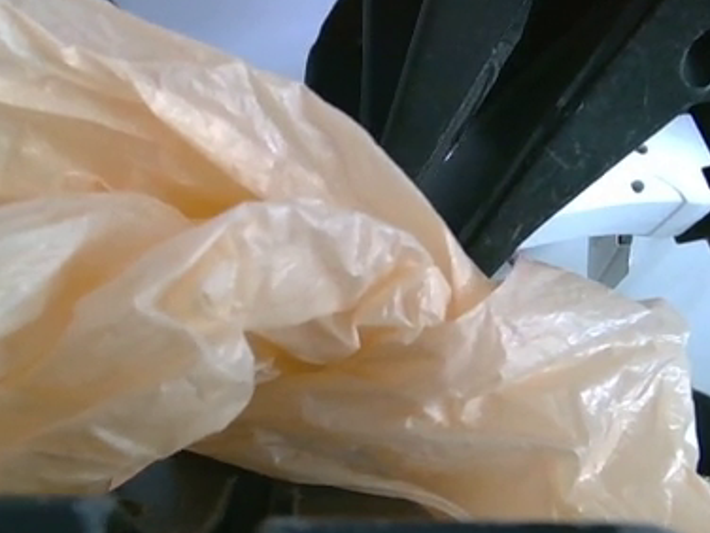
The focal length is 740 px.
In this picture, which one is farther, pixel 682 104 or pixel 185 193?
pixel 682 104

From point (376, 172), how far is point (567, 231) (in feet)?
1.062

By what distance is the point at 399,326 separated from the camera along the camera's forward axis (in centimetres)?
8.5

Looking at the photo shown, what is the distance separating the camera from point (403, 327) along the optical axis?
8.5 centimetres

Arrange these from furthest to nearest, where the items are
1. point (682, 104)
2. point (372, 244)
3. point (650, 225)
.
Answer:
point (650, 225) > point (682, 104) > point (372, 244)

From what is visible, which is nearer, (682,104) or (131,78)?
(131,78)

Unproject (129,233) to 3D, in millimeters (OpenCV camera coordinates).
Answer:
(-25, -4, 80)

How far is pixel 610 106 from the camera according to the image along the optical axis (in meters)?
0.106

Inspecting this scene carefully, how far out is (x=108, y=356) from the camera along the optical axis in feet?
0.240

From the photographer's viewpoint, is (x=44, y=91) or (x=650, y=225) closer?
(x=44, y=91)

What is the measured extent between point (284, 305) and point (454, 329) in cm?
2.0

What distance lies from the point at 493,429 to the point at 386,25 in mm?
76

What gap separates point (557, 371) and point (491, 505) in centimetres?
1.8

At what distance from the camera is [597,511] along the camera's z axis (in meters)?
0.089

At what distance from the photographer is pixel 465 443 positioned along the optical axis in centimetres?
8.5

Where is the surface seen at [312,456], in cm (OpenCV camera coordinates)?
(-0.5, 2.3, 9.0)

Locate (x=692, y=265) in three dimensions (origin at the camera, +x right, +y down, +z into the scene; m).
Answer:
(0.564, -0.001, 1.265)

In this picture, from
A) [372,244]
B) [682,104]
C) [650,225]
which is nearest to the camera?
[372,244]

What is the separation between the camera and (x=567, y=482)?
87 millimetres

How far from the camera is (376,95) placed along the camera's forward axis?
0.125 meters

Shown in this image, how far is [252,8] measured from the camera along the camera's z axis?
604mm
